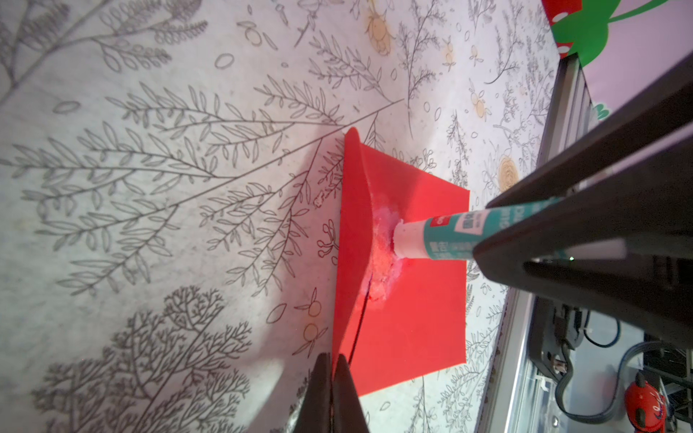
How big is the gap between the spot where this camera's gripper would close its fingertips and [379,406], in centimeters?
4.5

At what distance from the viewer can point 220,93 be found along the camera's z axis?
0.086 m

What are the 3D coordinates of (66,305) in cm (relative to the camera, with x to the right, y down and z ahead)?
(-7.1, 2.0, 6.3)

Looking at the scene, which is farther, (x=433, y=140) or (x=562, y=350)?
(x=562, y=350)

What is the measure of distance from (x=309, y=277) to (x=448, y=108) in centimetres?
14.3

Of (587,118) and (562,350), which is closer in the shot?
(562,350)

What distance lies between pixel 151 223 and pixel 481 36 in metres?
0.254

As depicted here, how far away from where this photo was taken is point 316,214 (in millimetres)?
104

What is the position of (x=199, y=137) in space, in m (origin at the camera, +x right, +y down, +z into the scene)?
(-0.047, -0.028, 0.082)

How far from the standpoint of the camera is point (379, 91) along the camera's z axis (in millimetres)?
129

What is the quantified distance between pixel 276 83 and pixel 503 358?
23.7cm

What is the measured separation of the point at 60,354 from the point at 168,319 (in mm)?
23

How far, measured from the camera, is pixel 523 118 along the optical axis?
0.772 ft

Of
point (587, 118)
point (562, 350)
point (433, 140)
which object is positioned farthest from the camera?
point (587, 118)

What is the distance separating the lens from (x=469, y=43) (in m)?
0.184

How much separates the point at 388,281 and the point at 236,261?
0.071 m

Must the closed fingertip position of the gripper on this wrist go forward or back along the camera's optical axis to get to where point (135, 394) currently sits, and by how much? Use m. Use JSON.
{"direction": "back", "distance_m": 0.026}

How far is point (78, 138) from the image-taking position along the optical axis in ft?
0.216

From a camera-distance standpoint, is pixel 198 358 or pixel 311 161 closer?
pixel 198 358

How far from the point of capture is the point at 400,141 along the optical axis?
136 millimetres

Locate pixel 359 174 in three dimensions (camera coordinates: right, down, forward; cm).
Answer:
(0.9, -2.1, 10.6)

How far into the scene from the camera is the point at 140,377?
0.070 meters

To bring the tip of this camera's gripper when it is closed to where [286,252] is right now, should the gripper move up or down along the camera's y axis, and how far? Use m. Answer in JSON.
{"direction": "up", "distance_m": 0.040}

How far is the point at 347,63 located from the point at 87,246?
0.119 meters

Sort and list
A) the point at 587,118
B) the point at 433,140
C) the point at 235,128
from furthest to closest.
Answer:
the point at 587,118, the point at 433,140, the point at 235,128

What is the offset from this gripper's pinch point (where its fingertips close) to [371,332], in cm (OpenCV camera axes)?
(1.6, -0.3, 1.8)

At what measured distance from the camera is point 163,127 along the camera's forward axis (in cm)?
7.6
